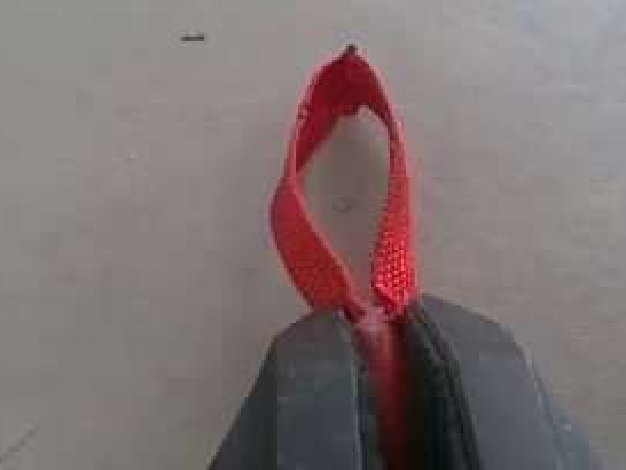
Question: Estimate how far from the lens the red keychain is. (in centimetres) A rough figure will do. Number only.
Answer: 13

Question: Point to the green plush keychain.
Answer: Not found

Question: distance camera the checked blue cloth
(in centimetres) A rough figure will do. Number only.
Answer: Not in the image

